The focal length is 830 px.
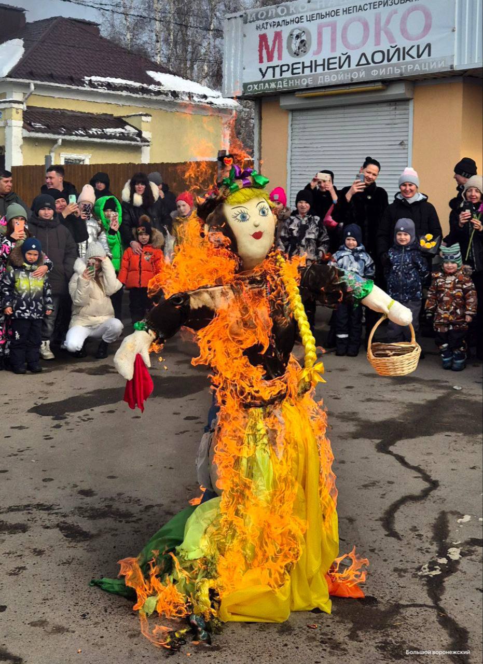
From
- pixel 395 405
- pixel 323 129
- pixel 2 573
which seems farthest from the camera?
pixel 323 129

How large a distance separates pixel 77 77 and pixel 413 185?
15117mm

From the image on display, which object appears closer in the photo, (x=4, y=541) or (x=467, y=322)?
(x=4, y=541)

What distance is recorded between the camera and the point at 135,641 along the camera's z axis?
363cm

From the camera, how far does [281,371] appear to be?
394 cm

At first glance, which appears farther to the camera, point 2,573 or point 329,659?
point 2,573

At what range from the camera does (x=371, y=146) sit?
478 inches

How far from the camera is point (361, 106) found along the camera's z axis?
40.0 feet

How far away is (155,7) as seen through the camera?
24.0m

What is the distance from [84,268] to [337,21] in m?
5.61

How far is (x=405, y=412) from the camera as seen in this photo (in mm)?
7316

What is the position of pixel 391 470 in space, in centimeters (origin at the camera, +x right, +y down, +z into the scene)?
(106, 97, 586)

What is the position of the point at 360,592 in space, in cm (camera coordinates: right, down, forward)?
(59, 128, 410)

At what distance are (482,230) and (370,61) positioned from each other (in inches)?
150

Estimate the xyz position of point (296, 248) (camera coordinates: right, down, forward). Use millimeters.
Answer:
(644, -975, 9727)

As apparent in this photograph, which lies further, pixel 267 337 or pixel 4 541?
pixel 4 541

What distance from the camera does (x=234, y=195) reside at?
12.8 feet

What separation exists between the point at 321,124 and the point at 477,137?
8.35 ft

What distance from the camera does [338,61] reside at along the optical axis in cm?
1193

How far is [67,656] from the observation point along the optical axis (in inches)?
138

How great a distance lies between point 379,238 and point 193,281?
584 centimetres

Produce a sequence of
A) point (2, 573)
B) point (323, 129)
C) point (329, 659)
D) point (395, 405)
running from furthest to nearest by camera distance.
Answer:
point (323, 129) → point (395, 405) → point (2, 573) → point (329, 659)

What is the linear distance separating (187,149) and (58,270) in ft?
48.3
